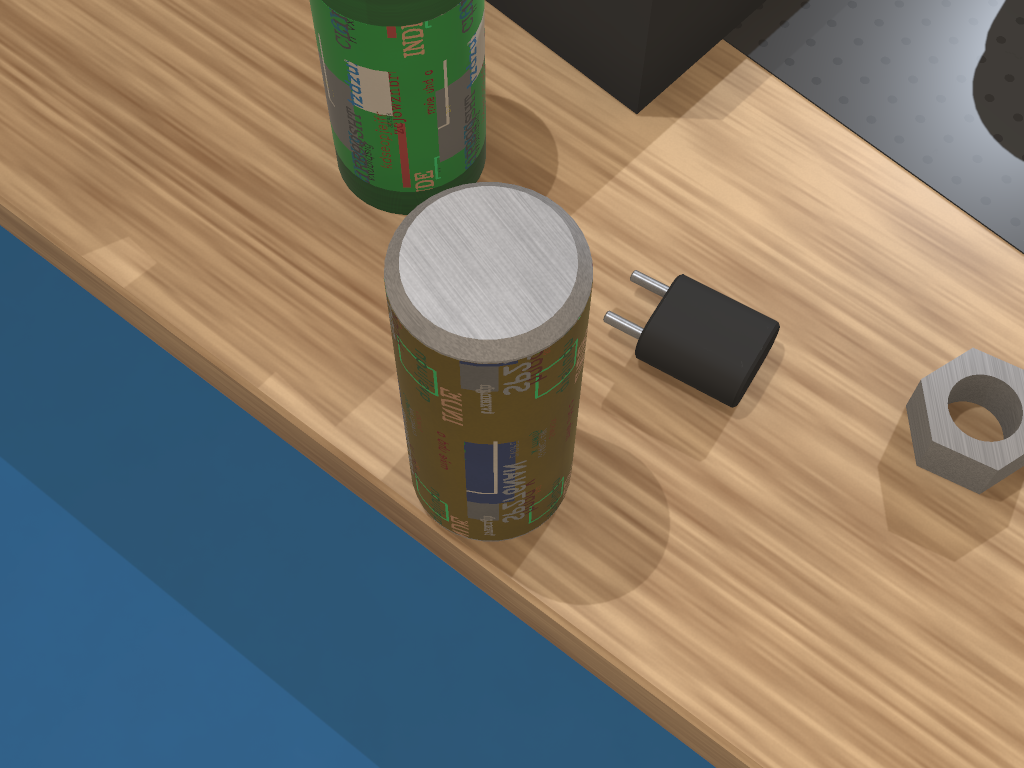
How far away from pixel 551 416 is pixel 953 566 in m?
0.158

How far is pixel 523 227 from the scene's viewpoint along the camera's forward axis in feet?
1.215

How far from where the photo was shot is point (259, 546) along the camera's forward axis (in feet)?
3.946

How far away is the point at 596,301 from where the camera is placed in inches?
20.28

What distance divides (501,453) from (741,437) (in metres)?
0.116

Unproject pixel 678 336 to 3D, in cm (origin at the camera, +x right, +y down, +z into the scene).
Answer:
(5.6, -1.6, 48.6)

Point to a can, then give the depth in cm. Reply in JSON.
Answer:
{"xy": [489, 353], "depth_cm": 35.7}

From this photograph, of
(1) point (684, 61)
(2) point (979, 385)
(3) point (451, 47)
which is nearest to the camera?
(3) point (451, 47)

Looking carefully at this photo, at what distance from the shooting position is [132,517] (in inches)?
47.77

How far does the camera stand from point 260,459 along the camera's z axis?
123.8 cm

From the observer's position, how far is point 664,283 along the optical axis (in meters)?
0.518

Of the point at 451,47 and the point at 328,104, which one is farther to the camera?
the point at 328,104

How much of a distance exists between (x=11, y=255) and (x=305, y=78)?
855 mm

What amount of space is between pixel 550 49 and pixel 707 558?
0.213 meters

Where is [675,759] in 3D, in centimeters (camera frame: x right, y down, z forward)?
(12.6, 29.0, 112.8)

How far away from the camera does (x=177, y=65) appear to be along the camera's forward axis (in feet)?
1.838

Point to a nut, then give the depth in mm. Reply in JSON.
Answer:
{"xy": [953, 444], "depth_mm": 469}

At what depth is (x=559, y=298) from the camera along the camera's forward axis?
36.1cm

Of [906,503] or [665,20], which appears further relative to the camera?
[665,20]
